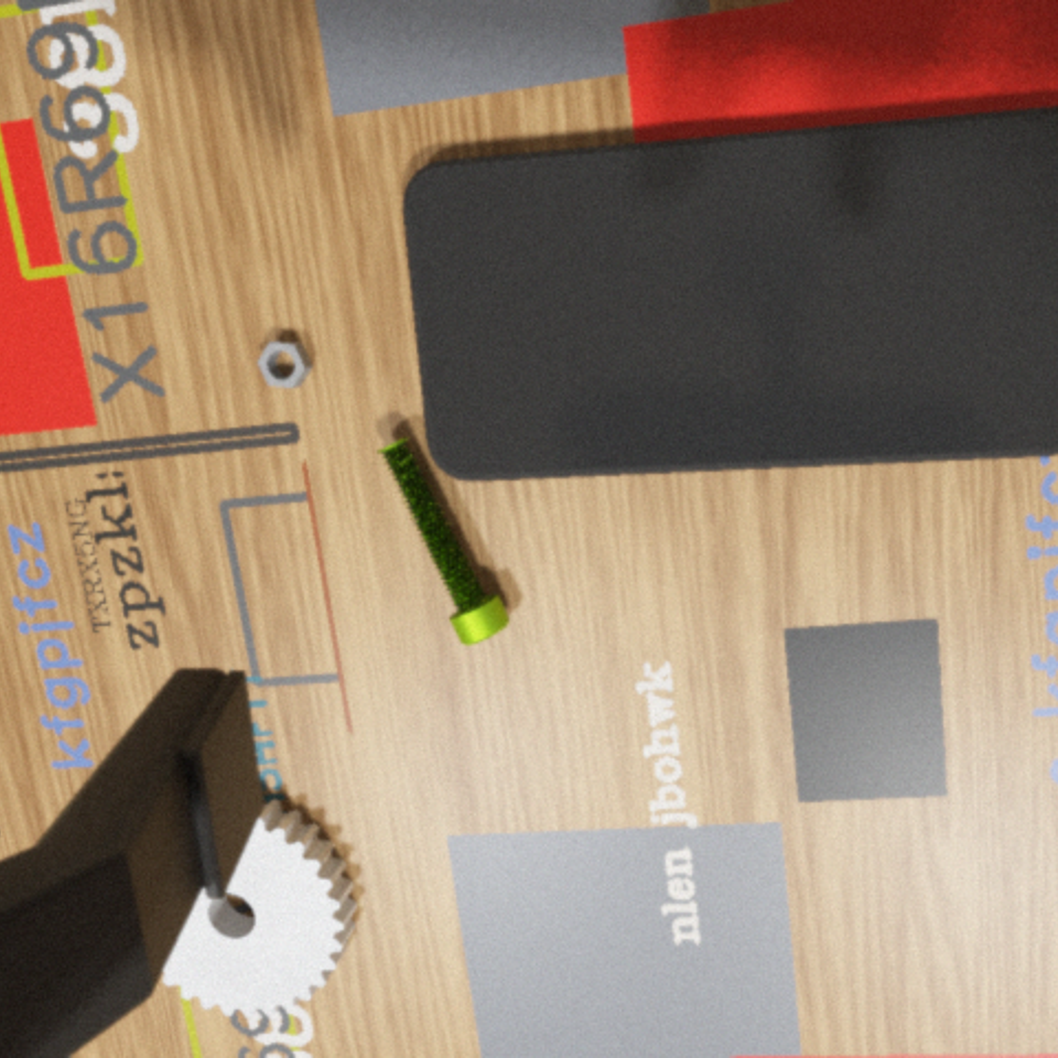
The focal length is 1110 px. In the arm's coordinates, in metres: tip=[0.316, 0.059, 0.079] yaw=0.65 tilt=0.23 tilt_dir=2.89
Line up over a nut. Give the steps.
Nut: at (272, 364)
Going straight down, the gripper lands at: (731, 507)
Error right in the picture: about -0.103 m
Error up in the picture: about 0.029 m
Picture right, in the arm's axes = (cos(yaw), sin(yaw)) = (cos(0.65), sin(0.65)) = (0.796, 0.605)
Picture up, in the arm's axes = (-sin(yaw), cos(yaw)) = (-0.605, 0.796)
Move = error right * picture right + error up * picture up = -0.103 * (0.796, 0.605) + 0.029 * (-0.605, 0.796) = (-0.100, -0.039) m
New position = tip + move = (0.316, 0.059) + (-0.100, -0.039) = (0.216, 0.020) m
Length of the move = sqrt((-0.100)^2 + (-0.039)^2) = 0.107 m
Lined up before the move (within 0.02 m)? 0.107 >= 0.02, so no
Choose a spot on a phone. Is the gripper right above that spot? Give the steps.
Phone: at (763, 298)
Going straight down, the gripper lands at: (731, 507)
Error right in the picture: about 0.006 m
Error up in the picture: about 0.046 m
Picture right, in the arm's axes = (cos(yaw), sin(yaw)) = (cos(0.65), sin(0.65)) = (0.796, 0.605)
Picture up, in the arm's axes = (-sin(yaw), cos(yaw)) = (-0.605, 0.796)
Move = error right * picture right + error up * picture up = 0.006 * (0.796, 0.605) + 0.046 * (-0.605, 0.796) = (-0.023, 0.040) m
New position = tip + move = (0.316, 0.059) + (-0.023, 0.040) = (0.293, 0.099) m
Length of the move = sqrt((-0.023)^2 + 0.040^2) = 0.046 m
Lined up (within 0.02 m)? 0.046 >= 0.02, so no
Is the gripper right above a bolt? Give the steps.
Bolt: at (446, 552)
Going straight down, the gripper lands at: (731, 507)
Error right in the picture: about -0.063 m
Error up in the picture: about -0.010 m
Picture right, in the arm's axes = (cos(yaw), sin(yaw)) = (cos(0.65), sin(0.65)) = (0.796, 0.605)
Picture up, in the arm's axes = (-sin(yaw), cos(yaw)) = (-0.605, 0.796)
Move = error right * picture right + error up * picture up = -0.063 * (0.796, 0.605) + (-0.010) * (-0.605, 0.796) = (-0.044, -0.046) m
New position = tip + move = (0.316, 0.059) + (-0.044, -0.046) = (0.272, 0.013) m
Length of the move = sqrt((-0.044)^2 + (-0.046)^2) = 0.064 m
Lined up (within 0.02 m)? 0.064 >= 0.02, so no
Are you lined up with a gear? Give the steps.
Gear: at (281, 926)
Going straight down, the gripper lands at: (731, 507)
Error right in the picture: about -0.107 m
Error up in the picture: about -0.107 m
Picture right, in the arm's axes = (cos(yaw), sin(yaw)) = (cos(0.65), sin(0.65)) = (0.796, 0.605)
Picture up, in the arm's axes = (-sin(yaw), cos(yaw)) = (-0.605, 0.796)
Move = error right * picture right + error up * picture up = -0.107 * (0.796, 0.605) + (-0.107) * (-0.605, 0.796) = (-0.020, -0.150) m
New position = tip + move = (0.316, 0.059) + (-0.020, -0.150) = (0.296, -0.091) m
Length of the move = sqrt((-0.020)^2 + (-0.150)^2) = 0.151 m
Lined up (within 0.02 m)? 0.151 >= 0.02, so no
